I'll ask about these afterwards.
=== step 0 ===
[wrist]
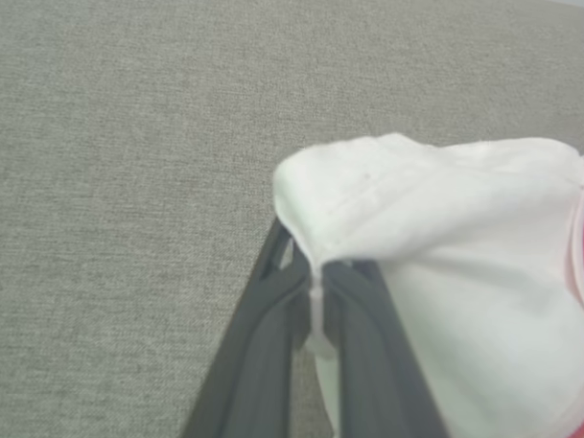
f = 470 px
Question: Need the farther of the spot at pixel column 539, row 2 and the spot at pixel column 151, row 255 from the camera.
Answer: spot at pixel column 539, row 2

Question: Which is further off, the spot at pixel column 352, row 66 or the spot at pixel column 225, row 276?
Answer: spot at pixel column 352, row 66

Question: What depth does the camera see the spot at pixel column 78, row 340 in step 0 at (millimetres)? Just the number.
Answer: 175

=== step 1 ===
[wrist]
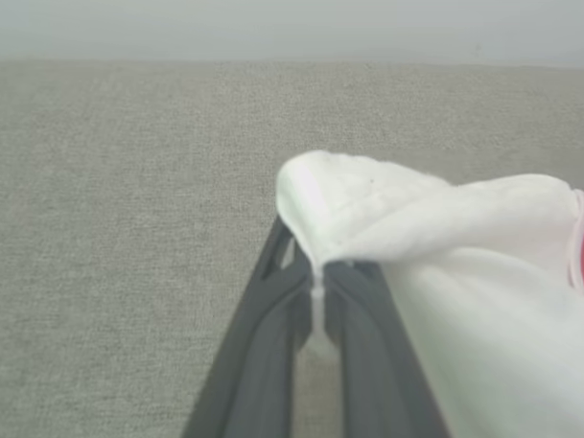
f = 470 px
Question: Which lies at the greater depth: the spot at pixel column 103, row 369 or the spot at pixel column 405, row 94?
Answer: spot at pixel column 405, row 94

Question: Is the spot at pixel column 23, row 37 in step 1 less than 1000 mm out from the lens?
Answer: Yes

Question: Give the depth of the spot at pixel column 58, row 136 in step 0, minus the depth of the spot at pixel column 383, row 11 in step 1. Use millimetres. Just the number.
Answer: -299

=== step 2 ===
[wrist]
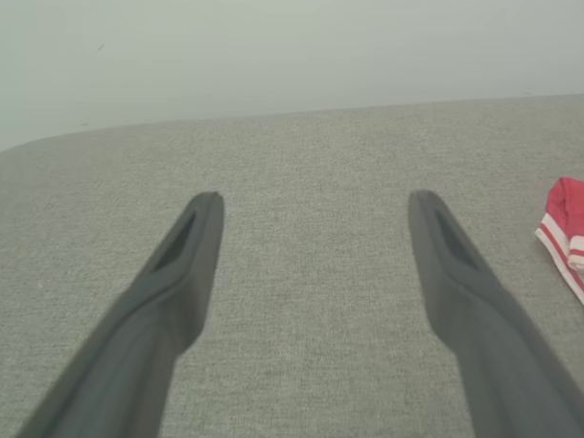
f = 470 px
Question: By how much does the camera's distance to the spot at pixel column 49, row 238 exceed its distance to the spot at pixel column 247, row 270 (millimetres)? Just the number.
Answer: 60

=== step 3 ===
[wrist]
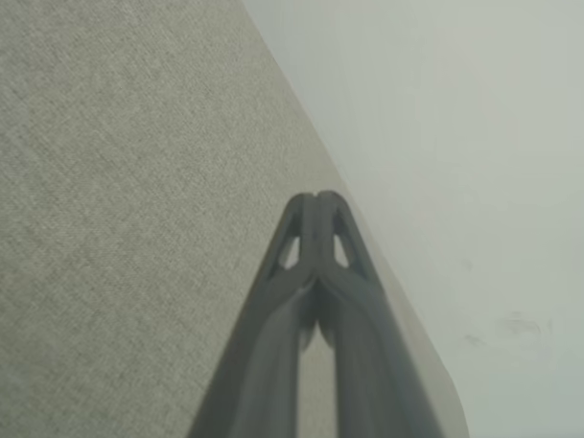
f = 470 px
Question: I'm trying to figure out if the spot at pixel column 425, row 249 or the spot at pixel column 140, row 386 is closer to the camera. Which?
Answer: spot at pixel column 140, row 386

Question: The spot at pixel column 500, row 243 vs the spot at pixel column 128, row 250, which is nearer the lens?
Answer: spot at pixel column 128, row 250

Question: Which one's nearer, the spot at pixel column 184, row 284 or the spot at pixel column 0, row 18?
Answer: spot at pixel column 0, row 18

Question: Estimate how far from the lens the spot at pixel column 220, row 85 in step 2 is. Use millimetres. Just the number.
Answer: 653

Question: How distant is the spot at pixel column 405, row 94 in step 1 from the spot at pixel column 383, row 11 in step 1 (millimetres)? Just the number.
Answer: 216

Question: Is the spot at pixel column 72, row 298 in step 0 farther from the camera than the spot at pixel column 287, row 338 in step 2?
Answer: No

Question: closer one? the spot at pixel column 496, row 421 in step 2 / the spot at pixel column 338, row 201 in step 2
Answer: spot at pixel column 496, row 421 in step 2

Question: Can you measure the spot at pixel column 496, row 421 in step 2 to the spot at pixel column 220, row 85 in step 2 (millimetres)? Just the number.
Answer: 638

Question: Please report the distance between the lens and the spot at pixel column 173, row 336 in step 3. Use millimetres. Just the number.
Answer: 219

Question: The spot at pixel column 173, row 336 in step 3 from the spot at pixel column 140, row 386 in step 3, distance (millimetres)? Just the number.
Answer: 26

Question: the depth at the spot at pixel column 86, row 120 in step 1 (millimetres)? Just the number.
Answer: 326

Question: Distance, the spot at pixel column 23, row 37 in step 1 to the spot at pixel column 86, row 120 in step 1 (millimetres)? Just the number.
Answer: 308

